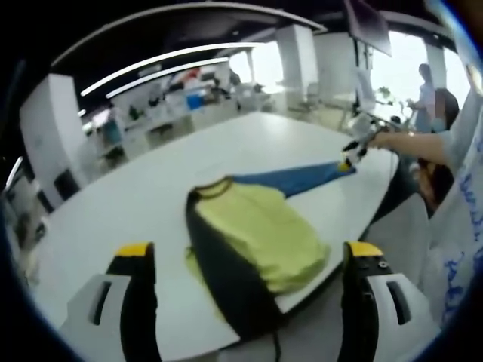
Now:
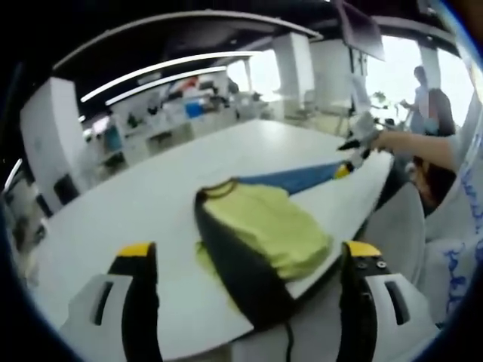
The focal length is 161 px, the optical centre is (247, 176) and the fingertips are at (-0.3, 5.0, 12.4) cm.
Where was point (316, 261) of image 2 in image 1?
[310, 275]
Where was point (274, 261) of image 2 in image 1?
[264, 272]
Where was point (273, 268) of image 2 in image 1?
[263, 280]
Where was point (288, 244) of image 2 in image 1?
[281, 255]
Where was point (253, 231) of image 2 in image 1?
[244, 238]
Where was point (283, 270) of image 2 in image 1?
[273, 283]
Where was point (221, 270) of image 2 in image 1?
[208, 278]
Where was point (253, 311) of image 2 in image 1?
[240, 322]
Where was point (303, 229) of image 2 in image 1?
[298, 238]
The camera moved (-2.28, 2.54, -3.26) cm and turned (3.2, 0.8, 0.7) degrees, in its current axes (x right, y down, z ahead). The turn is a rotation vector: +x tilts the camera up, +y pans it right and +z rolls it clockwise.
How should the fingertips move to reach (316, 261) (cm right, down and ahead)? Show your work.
In image 1: (310, 275)
Lens distortion: too large to triangulate
Depth ≈ 26.7 cm
Right of the camera ≈ 13.8 cm
Down from the camera ≈ 16.9 cm
From the fingertips = (right, down, depth) - fingertips = (13.8, 16.9, 26.7) - (-0.3, 5.0, 12.4) = (14.1, 11.9, 14.3) cm
Would the fingertips close on that exact spot? no
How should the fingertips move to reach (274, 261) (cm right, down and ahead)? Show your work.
In image 1: (264, 272)
Lens distortion: too large to triangulate
Depth ≈ 28.5 cm
Right of the camera ≈ 5.4 cm
Down from the camera ≈ 16.8 cm
From the fingertips = (right, down, depth) - fingertips = (5.4, 16.8, 28.5) - (-0.3, 5.0, 12.4) = (5.7, 11.8, 16.1) cm
Would the fingertips close on that exact spot? no
